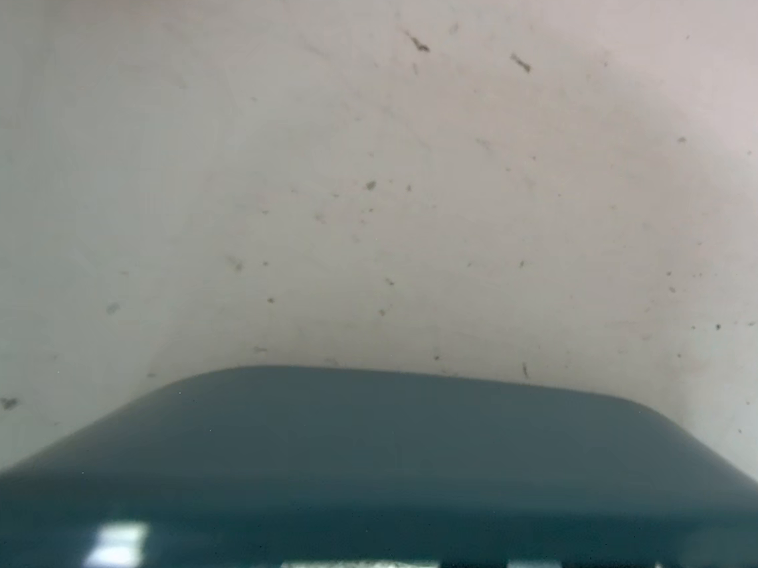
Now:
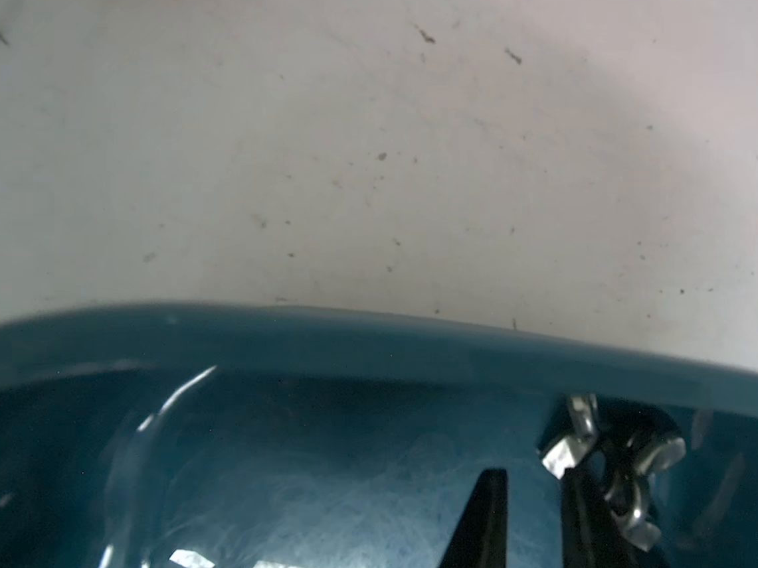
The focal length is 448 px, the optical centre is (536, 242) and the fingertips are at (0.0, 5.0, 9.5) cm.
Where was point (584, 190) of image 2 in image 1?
[604, 215]
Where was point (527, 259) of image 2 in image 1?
[539, 296]
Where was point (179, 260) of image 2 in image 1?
[146, 310]
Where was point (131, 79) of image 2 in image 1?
[83, 109]
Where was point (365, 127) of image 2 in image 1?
[350, 151]
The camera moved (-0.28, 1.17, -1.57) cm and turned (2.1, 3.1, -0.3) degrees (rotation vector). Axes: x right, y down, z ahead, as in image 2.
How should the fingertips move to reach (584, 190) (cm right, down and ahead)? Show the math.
Match in image 1: (604, 215)
Lens distortion: small
With the camera's turn undone = (604, 215) rotated by (-2.1, -3.1, 0.3) degrees = (579, 232)
Disparity in y = 232 - 190 = 42 px
Pixels from centre = 232 - 242 = -10 px
Depth = (focal length * move down - pixels from centre * move ahead) / disparity = (448 * 1.17 - (-10) * (-1.57)) / 42 = (524.16 - 15.7) / 42 = 508.46 / 42 = 12.1 cm
Right of the camera = (x - centre x) * depth / focal length = (584 - 536) * 12.1 / 448 = 1.3 cm
Down from the camera = (y - centre y) * depth / focal length = (190 - 242) * 12.1 / 448 = -1.4 cm
Offset = (right, down, depth) - fingertips = (1.3, -1.4, 12.1) - (0.0, 5.0, 9.5) = (1.3, -6.4, 2.6) cm
Between the fingers? no
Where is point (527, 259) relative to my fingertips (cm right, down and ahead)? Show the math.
Match in image 1: (539, 296)
Lens distortion: small
With the camera's turn undone = (539, 296) rotated by (-2.1, -3.1, 0.3) degrees = (514, 313)
Disparity in y = 313 - 259 = 54 px
Pixels from centre = 313 - 242 = 71 px
Depth = (focal length * move down - pixels from centre * move ahead) / disparity = (448 * 1.17 - 71 * (-1.57)) / 54 = (524.16 - (-111.47)) / 54 = 635.63 / 54 = 11.8 cm
Right of the camera = (x - centre x) * depth / focal length = (527 - 536) * 11.8 / 448 = -0.2 cm
Down from the camera = (y - centre y) * depth / focal length = (259 - 242) * 11.8 / 448 = 0.4 cm
Offset = (right, down, depth) - fingertips = (-0.2, 0.4, 11.8) - (0.0, 5.0, 9.5) = (-0.2, -4.6, 2.3) cm
Between the fingers? no
